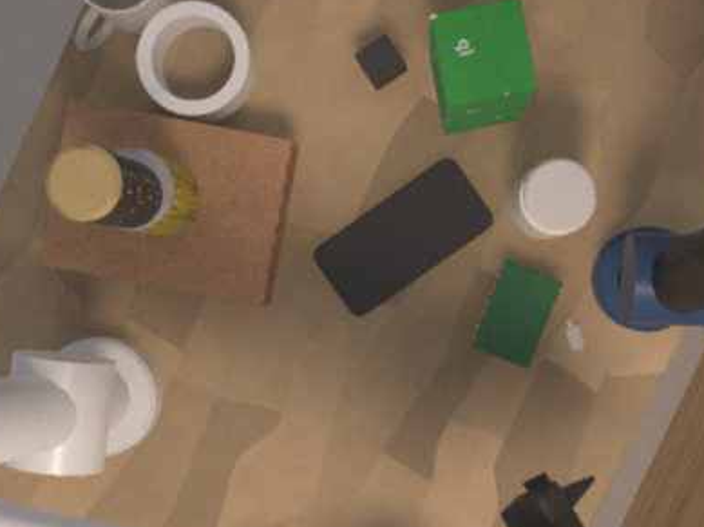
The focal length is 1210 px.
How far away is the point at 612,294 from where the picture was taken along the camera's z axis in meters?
1.084

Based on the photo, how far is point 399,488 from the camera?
1130 millimetres

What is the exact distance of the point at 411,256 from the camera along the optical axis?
112.3cm

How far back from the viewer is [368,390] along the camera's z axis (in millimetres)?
1133

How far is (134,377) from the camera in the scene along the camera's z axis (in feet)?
3.648

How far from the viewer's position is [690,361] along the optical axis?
186.1 centimetres

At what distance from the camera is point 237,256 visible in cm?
108.4

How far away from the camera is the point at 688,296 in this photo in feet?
2.703

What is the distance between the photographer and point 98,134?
1.093m

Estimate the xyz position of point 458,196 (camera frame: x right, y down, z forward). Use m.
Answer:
(0.099, -0.062, 1.121)
